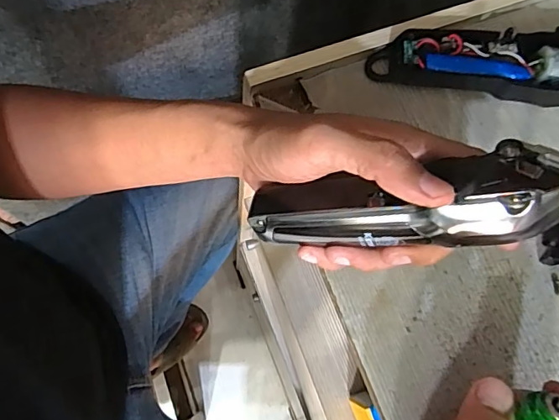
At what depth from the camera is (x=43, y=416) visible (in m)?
0.348

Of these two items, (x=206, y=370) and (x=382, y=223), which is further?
(x=206, y=370)

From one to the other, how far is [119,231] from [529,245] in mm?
451

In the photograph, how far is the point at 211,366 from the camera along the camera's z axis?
115.7 centimetres

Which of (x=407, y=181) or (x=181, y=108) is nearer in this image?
(x=407, y=181)

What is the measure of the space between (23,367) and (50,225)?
0.327m

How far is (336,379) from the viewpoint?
0.572m

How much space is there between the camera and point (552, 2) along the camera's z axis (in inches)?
15.26

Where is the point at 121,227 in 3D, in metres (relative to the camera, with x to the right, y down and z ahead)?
(-0.199, 0.021, 0.613)

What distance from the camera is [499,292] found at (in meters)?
0.331

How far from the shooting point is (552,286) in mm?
334

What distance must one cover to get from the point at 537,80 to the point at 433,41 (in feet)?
0.237

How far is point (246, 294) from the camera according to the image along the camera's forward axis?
1.198 meters

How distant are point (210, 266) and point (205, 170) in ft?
1.546

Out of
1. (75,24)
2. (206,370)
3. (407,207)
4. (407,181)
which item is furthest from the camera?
(206,370)

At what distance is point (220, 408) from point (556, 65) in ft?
3.295

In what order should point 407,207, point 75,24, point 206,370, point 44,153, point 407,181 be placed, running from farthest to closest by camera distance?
point 206,370 → point 75,24 → point 44,153 → point 407,207 → point 407,181

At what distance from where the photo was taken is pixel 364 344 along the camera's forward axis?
0.315 m

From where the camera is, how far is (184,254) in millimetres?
662

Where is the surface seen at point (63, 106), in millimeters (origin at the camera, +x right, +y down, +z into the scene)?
(-159, -76, 351)

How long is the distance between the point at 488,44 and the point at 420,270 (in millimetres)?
162

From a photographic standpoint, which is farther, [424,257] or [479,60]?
[479,60]

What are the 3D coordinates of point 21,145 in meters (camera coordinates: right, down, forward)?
(-0.192, -0.048, 0.355)
